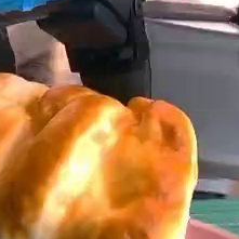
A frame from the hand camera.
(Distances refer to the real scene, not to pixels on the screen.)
| pixel x=189, y=76 ↔ pixel x=28, y=50 distance | 189.7 centimeters |
| pixel x=189, y=76 range from camera | 115.7 centimeters |
| distance from pixel x=94, y=14 to pixel x=182, y=19 | 112.2 centimeters |
| pixel x=94, y=14 vs pixel x=208, y=107 closest | Pixel x=94, y=14 |
